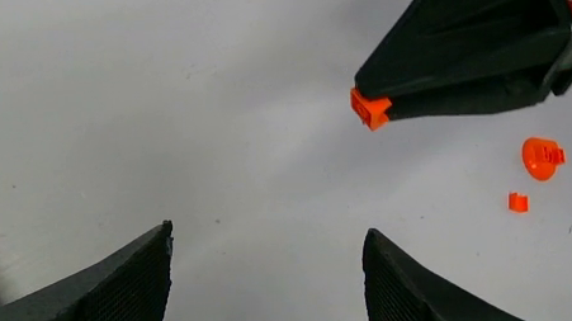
> How far in front of the end effector tip, along its axis, is the small orange lego at [542, 154]? Reply in plain English.
The axial distance from the jaws to the small orange lego at [542, 154] is 26.2 cm.
> How far in front of the end effector tip, along its axis, is the orange curved lego at [372, 112]? Reply in plain English.
The axial distance from the jaws to the orange curved lego at [372, 112] is 6.9 cm.
> How big is the sideways gap from the hand to the small orange lego at [542, 154], and which way? Reply in plain English.
Laterally, the small orange lego at [542, 154] lies away from the gripper tips by 26.7 cm to the right.
> can u tell if the orange curved lego at [372, 112] is left or right of gripper
Reply in plain English.
The orange curved lego at [372, 112] is positioned to the gripper's right.
